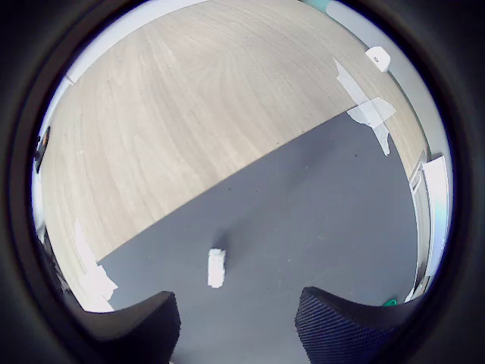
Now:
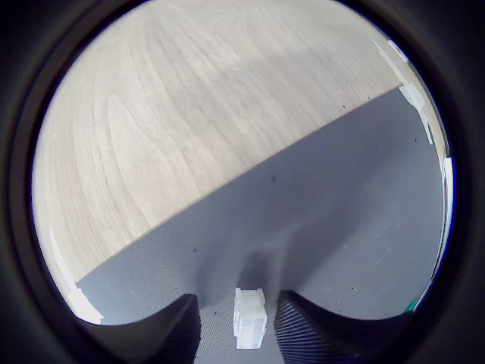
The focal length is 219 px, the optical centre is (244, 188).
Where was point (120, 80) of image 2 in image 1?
[141, 125]
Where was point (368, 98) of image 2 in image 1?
[303, 130]
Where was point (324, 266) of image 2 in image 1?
[263, 240]
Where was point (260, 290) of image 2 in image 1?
[224, 250]
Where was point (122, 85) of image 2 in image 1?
[143, 129]
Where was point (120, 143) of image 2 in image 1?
[147, 168]
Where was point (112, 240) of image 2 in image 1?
[140, 224]
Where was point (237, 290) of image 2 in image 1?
[210, 250]
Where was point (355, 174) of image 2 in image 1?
[281, 185]
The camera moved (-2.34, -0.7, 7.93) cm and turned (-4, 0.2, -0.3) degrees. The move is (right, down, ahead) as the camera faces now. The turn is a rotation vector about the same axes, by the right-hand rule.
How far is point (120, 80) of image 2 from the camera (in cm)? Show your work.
Match in image 1: (141, 125)
Lens distortion: too large to triangulate
Depth by eye ≈ 8.1 cm
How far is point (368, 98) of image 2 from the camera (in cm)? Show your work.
Match in image 1: (303, 130)
Lens distortion: too large to triangulate
Depth by eye ≈ 8.9 cm
